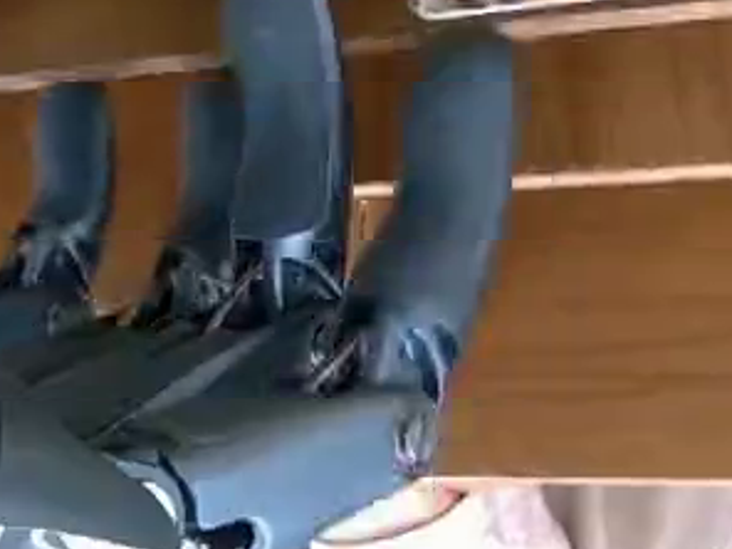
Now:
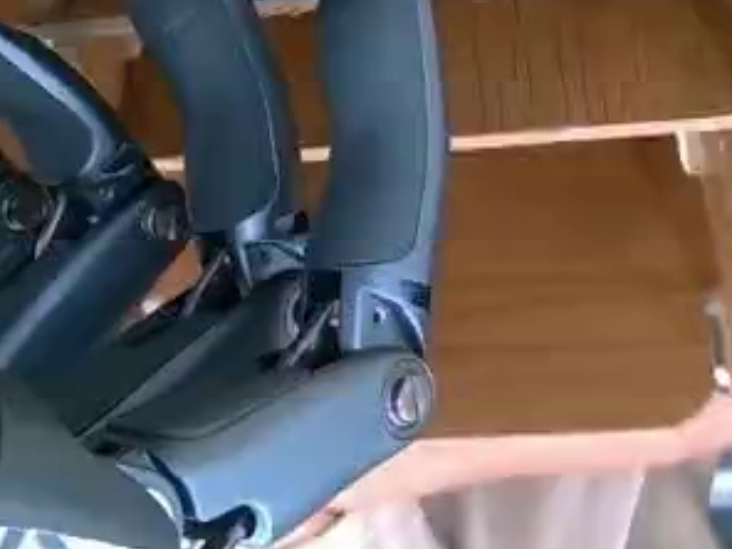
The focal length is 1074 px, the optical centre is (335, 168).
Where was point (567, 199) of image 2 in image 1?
out of view
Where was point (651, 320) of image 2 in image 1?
out of view
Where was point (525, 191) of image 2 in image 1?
out of view
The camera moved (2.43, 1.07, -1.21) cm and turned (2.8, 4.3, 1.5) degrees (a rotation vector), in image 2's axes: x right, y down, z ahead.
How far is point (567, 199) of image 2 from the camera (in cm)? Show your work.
In image 1: out of view, so can't triangulate
Depth by eye ≈ 21.1 cm
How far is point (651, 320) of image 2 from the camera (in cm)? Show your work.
In image 1: out of view, so can't triangulate
Depth by eye ≈ 19.5 cm
